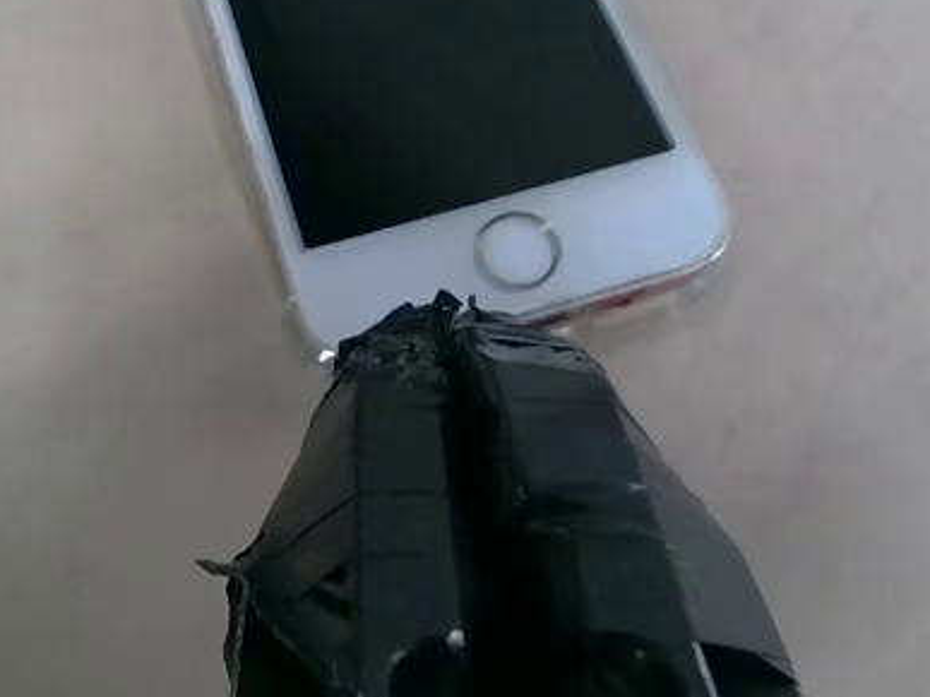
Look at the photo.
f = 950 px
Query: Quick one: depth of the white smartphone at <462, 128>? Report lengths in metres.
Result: I'd say 0.126 metres.
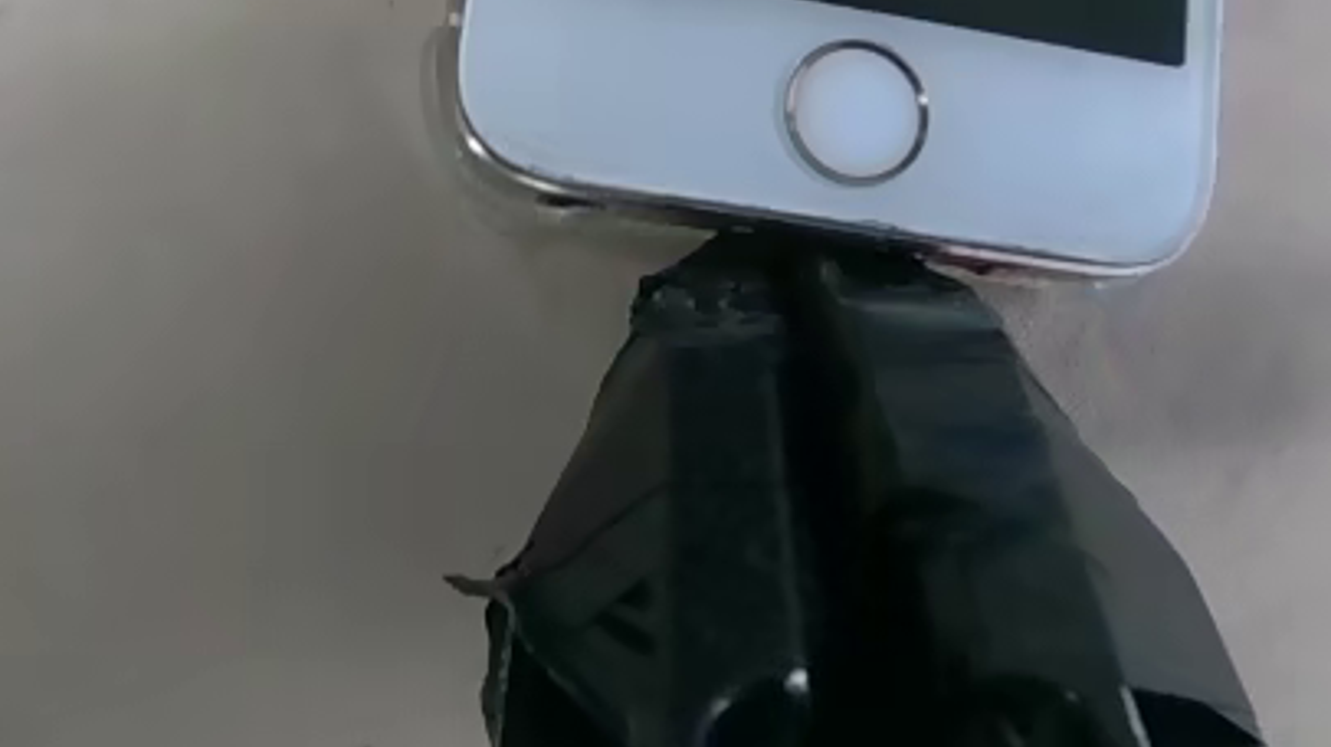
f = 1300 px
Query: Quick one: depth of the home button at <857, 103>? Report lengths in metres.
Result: I'd say 0.092 metres.
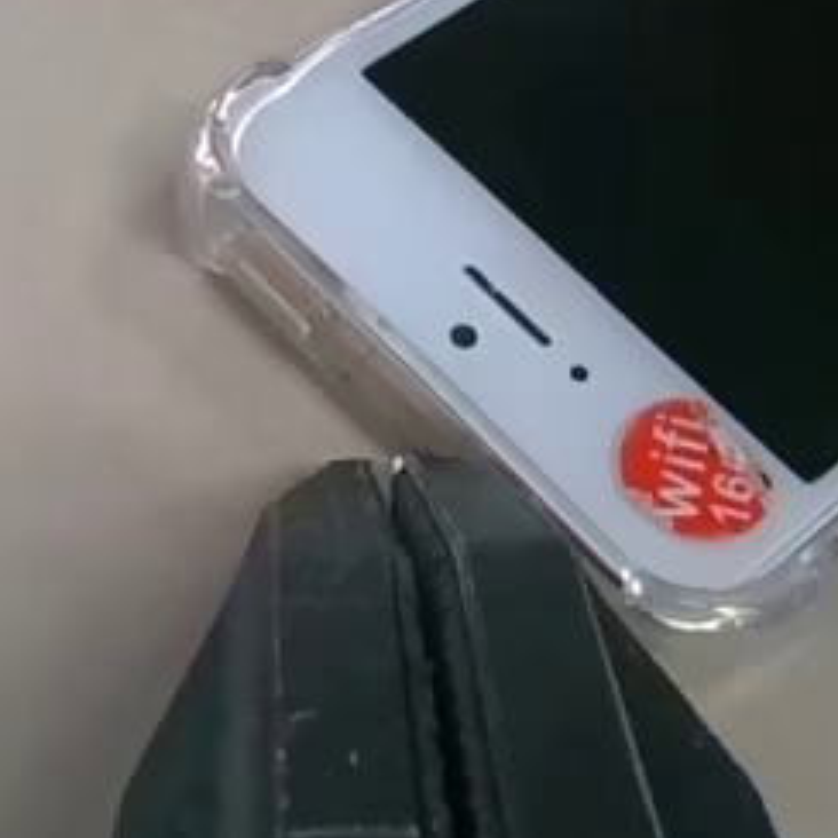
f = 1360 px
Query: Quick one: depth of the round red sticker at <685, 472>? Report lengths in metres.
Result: I'd say 0.101 metres.
